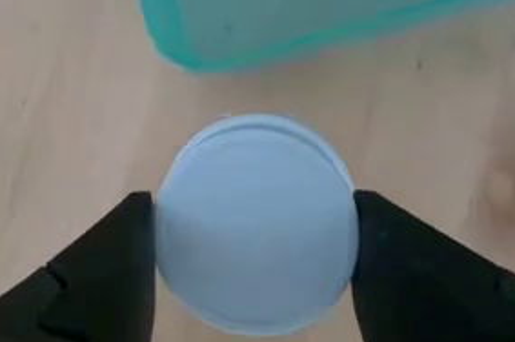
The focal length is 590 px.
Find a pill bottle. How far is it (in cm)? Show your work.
Pixel: (255, 224)
Endpoints: (257, 113), (257, 335)
Span in the image = 335 - 113 = 222 px
True span ≈ 3.5 cm
Depth = focal length * true span / span in the image = 590 * 3.5 / 222 = 9.3 cm
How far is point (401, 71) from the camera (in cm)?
24.4
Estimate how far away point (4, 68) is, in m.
0.262
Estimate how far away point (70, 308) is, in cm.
6.4
